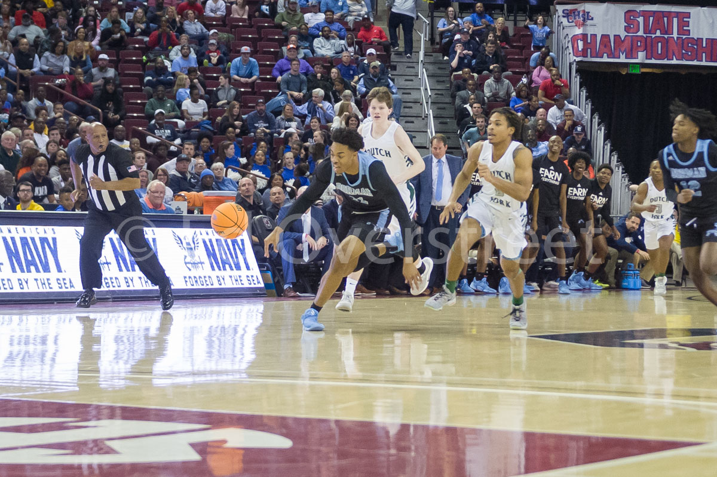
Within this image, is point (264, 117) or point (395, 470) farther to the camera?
point (264, 117)

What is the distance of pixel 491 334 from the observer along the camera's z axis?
677cm

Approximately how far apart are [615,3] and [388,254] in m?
12.3

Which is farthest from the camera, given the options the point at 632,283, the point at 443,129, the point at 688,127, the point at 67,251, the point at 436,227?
the point at 443,129

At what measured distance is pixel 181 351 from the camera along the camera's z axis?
5.46 m

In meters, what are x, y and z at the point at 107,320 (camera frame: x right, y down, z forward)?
(-2.17, 0.71, 7.80)

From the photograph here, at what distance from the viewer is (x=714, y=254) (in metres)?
6.65

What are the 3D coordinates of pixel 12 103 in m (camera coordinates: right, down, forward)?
(-5.83, -2.27, 15.17)

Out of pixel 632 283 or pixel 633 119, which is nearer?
pixel 632 283

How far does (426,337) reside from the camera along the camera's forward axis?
6.51 metres

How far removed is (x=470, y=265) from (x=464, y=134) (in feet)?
11.0

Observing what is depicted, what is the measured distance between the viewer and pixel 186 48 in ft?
56.4

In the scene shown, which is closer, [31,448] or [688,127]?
[31,448]

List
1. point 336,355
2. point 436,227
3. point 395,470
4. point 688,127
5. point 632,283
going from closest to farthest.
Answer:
point 395,470
point 336,355
point 688,127
point 436,227
point 632,283

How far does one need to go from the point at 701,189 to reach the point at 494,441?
15.5ft

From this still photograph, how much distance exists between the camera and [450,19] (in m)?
20.6

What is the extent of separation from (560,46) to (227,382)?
16.8 meters

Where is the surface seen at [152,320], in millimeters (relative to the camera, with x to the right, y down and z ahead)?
(-1792, 718, 7844)

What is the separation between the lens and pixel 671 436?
9.66 feet

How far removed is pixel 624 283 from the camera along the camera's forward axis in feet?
48.7

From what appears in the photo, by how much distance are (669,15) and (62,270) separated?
14877mm

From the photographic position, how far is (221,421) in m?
3.20

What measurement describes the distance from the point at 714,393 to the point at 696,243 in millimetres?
3355
